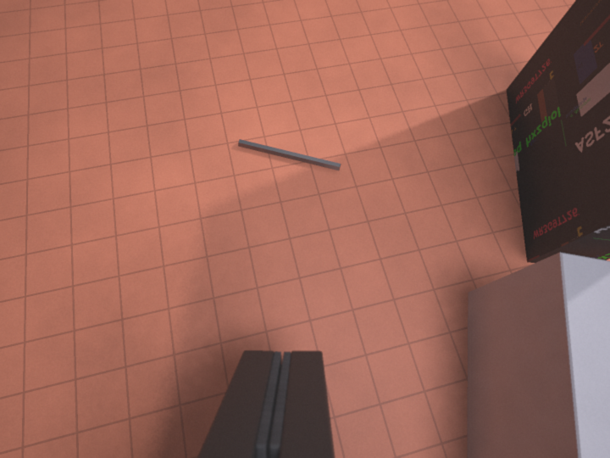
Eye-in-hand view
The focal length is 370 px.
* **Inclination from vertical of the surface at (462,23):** 90°
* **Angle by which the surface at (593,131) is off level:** 90°
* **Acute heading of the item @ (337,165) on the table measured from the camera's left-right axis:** 14°
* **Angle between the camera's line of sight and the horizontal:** 69°
